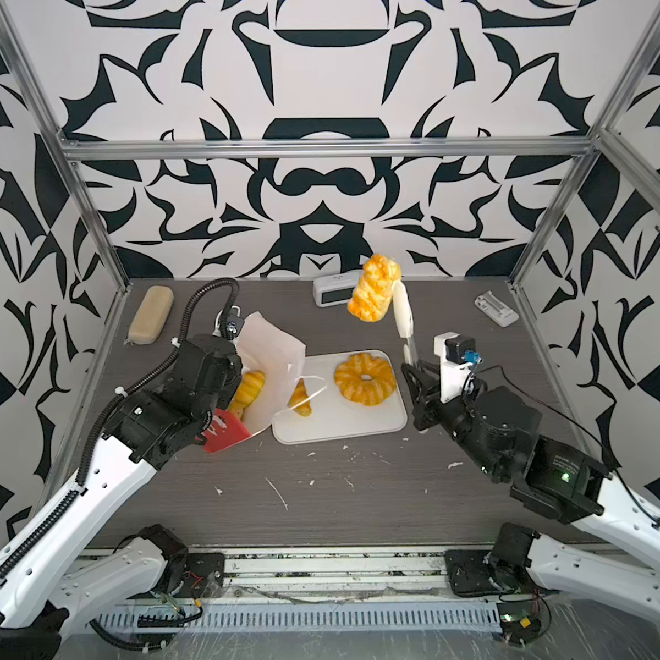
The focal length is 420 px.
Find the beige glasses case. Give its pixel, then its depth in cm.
(154, 306), 111.8 cm
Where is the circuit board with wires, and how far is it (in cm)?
(517, 619), 71.6 cm
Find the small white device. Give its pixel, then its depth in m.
(488, 303), 1.162 m
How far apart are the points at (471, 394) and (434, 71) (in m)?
0.659
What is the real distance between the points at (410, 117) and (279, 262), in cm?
51.6
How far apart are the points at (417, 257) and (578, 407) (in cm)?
56.3
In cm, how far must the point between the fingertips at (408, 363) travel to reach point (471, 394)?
10.6
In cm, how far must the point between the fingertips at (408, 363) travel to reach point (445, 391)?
11.1
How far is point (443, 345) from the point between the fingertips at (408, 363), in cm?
12.1
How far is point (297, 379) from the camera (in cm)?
75.9
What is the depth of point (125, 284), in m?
1.258
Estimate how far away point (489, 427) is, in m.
0.471
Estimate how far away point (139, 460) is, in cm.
44.9
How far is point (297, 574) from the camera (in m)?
0.761
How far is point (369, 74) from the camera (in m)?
0.850
